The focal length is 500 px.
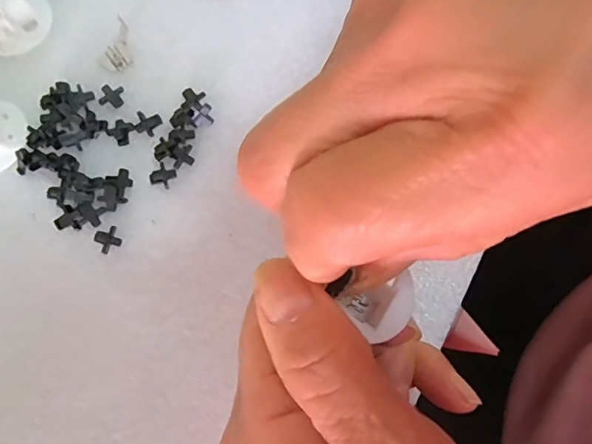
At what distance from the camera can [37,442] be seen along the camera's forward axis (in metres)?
0.188

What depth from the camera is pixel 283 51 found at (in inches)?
8.25

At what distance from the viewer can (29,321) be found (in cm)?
19.6

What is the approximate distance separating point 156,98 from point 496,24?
0.160 m

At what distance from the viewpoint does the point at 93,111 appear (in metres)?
0.206

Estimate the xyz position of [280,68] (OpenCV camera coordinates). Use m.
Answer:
(-0.006, -0.065, 0.208)

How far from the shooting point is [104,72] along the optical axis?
20.9cm

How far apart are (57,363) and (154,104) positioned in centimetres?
10.8

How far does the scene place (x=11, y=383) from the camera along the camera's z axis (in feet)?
0.633

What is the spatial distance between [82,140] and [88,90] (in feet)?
0.071

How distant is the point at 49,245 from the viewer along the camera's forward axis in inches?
7.82

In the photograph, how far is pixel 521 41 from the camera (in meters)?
0.074

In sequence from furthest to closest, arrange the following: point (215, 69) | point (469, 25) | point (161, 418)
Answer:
1. point (215, 69)
2. point (161, 418)
3. point (469, 25)

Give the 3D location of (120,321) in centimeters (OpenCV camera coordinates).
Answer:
(-6.7, 3.8, 19.5)

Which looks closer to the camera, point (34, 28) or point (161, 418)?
point (161, 418)

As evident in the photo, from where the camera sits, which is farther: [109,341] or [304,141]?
[109,341]

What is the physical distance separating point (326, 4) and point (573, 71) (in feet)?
0.530

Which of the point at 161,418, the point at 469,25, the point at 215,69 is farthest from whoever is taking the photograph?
the point at 215,69

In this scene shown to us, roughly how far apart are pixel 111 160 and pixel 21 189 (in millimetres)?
37

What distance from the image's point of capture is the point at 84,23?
0.714ft

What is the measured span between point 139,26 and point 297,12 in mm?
68

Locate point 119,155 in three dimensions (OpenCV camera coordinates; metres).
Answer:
(-0.071, -0.027, 0.202)

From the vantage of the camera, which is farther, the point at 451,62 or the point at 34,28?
the point at 34,28
